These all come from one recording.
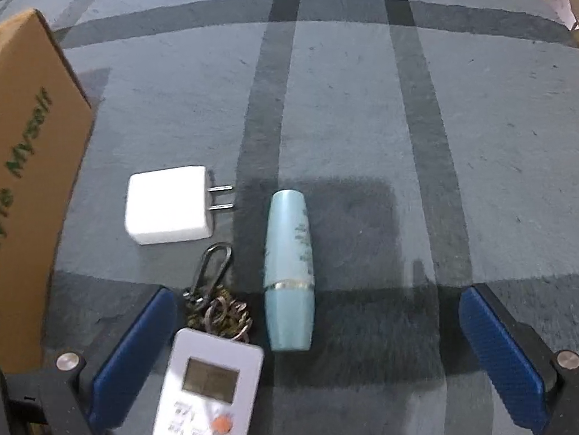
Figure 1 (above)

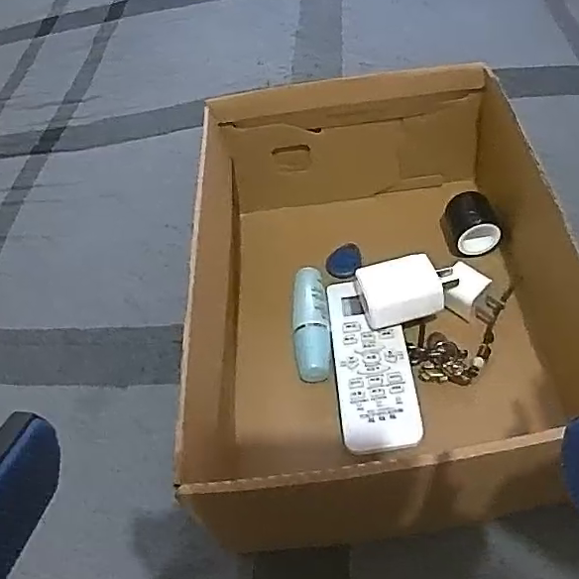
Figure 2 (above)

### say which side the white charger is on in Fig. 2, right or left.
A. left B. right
B.

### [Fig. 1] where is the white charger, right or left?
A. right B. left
B.

